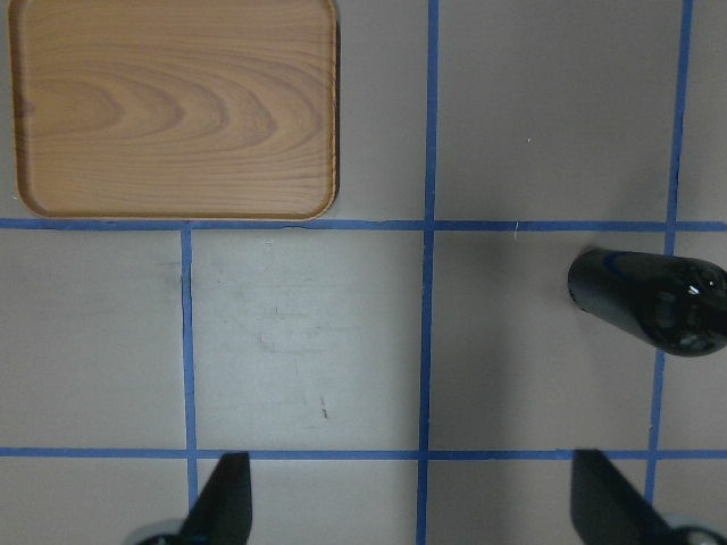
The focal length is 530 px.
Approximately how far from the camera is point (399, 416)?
543 millimetres

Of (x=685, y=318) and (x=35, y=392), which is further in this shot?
(x=35, y=392)

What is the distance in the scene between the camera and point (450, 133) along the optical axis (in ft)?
1.679

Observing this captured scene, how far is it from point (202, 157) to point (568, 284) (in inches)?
15.08

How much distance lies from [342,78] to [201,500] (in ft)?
1.485

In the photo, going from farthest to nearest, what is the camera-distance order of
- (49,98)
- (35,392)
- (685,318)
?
(35,392)
(49,98)
(685,318)

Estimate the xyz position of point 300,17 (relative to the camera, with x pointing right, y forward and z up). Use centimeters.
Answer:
(-6.4, 49.7, 24.1)

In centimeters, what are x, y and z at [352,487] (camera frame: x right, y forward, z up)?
(-1.7, 55.2, -22.7)

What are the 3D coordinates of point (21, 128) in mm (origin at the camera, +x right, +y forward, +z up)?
(-335, 505, 138)

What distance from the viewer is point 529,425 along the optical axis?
546 millimetres

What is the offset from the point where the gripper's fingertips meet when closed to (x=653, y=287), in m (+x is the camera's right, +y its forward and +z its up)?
(0.194, 0.218, 0.047)

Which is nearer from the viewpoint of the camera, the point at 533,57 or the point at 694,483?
the point at 533,57

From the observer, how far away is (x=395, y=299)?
530 mm

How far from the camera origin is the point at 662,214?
523 mm

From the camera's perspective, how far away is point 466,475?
1.808 ft

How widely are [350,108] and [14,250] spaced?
1.189 feet

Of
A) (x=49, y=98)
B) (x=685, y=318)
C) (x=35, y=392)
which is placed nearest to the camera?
(x=685, y=318)

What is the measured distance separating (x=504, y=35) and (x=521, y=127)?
0.289ft

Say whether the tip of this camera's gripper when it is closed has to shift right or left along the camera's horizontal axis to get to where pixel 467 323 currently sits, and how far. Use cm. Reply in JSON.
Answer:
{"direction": "right", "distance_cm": 8.9}

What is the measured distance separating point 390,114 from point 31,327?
16.50 inches

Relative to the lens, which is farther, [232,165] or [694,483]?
[694,483]

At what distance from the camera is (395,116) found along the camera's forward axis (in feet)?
1.672

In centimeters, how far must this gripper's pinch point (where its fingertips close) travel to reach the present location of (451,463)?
42.1

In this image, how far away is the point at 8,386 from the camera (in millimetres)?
536

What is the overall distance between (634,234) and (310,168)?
32.9 cm

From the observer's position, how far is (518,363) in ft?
1.767

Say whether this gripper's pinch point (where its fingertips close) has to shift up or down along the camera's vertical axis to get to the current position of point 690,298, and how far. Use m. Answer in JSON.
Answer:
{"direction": "up", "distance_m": 0.040}
